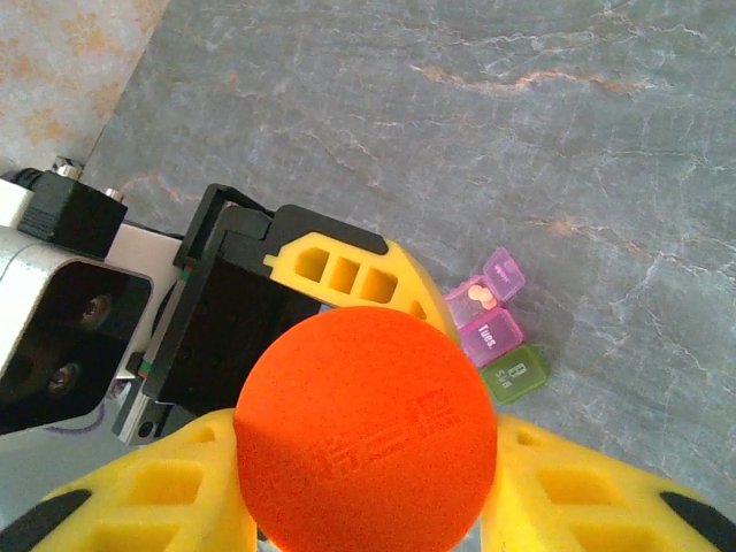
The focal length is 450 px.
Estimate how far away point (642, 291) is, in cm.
28.6
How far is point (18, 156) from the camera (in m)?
0.63
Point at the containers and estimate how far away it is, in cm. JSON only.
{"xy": [495, 328], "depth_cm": 31.0}
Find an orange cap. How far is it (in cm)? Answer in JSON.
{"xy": [366, 426], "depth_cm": 8.1}
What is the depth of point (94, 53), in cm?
60.5
